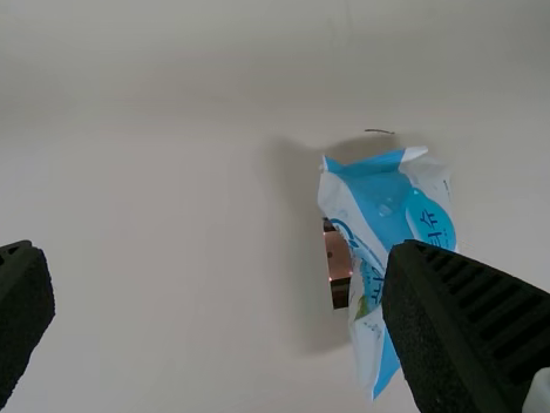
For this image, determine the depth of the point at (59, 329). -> 25.4 centimetres
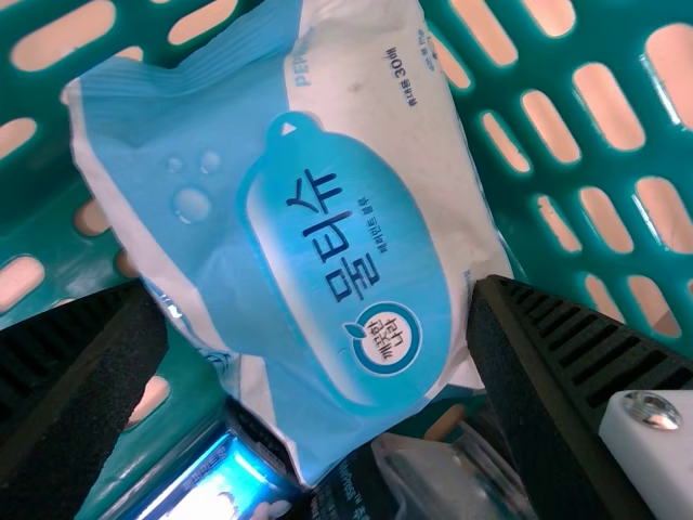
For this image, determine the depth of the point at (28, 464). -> 6.3 centimetres
